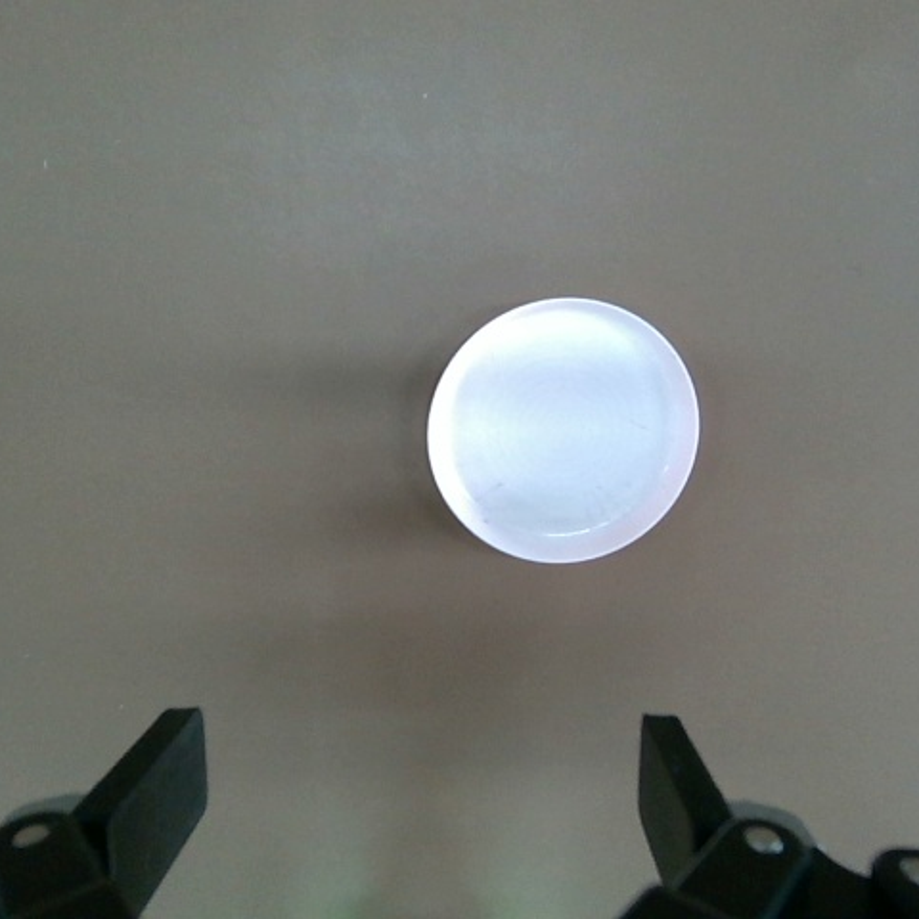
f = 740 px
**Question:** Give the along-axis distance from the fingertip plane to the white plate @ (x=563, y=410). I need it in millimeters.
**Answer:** 360 mm along the approach axis.

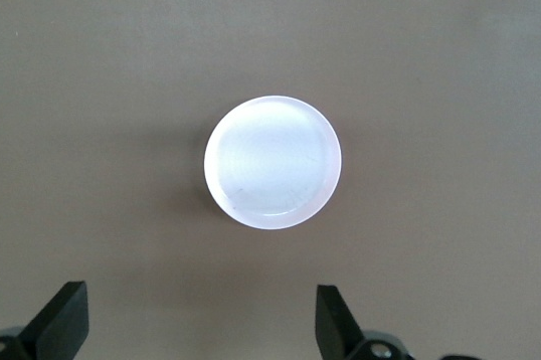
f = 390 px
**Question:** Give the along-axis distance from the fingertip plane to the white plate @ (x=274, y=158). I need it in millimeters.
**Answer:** 378 mm along the approach axis.

